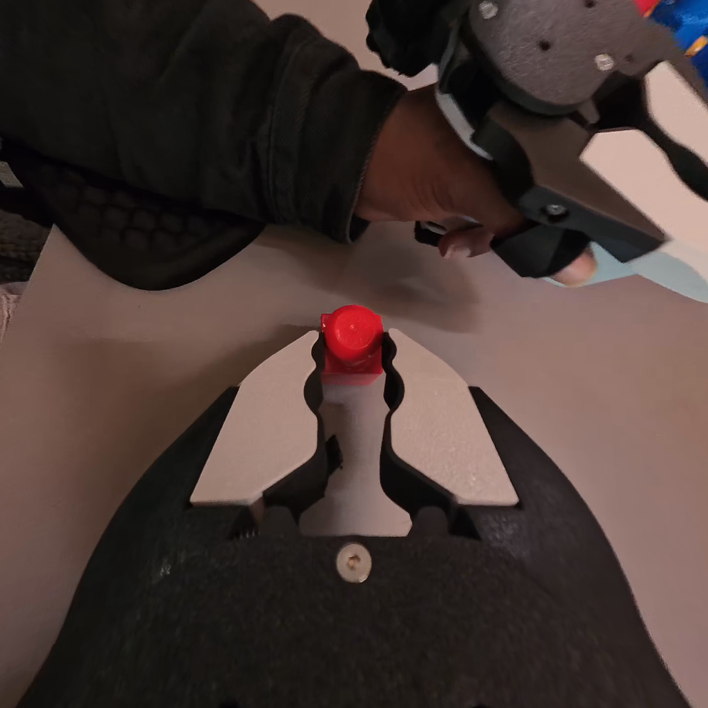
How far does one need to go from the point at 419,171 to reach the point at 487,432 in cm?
11.7

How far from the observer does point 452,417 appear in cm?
8.3

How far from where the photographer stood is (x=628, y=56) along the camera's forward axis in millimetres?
103

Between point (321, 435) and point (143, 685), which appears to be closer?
point (143, 685)

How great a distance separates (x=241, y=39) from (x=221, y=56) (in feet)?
0.039

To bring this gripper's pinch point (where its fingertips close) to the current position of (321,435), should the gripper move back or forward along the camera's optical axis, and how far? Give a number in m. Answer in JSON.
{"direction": "back", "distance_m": 0.067}

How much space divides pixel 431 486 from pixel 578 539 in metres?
0.028

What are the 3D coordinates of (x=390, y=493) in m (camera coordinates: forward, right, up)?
(0.076, 0.009, -0.036)

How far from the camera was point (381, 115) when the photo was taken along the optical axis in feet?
0.437

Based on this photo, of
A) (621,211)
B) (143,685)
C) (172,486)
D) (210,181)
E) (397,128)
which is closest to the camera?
(143,685)

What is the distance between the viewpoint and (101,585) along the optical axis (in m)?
0.050

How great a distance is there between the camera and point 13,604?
0.142 meters

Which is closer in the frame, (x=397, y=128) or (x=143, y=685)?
(x=143, y=685)

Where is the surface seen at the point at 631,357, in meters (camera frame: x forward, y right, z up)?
(0.225, 0.210, -0.002)

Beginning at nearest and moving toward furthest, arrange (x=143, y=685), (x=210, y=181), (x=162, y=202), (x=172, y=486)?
(x=143, y=685)
(x=172, y=486)
(x=210, y=181)
(x=162, y=202)

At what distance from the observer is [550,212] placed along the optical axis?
0.329 feet

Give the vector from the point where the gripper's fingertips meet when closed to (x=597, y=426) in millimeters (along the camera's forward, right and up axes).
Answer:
(61, 169, -59)

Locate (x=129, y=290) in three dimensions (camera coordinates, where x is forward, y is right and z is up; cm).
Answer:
(19.3, -14.6, 4.2)

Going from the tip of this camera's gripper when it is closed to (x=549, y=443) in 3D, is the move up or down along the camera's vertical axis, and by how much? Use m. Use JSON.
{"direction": "down", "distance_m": 0.068}

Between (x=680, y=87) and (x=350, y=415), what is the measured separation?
7.73 inches

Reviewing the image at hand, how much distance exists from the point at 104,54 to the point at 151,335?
13.9 cm

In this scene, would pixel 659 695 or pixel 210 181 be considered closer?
pixel 659 695

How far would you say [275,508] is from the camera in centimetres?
6.0

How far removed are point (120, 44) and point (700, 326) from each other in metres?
0.421

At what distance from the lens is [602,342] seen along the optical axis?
0.226m

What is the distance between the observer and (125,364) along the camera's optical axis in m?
0.180

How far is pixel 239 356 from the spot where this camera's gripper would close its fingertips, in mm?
87
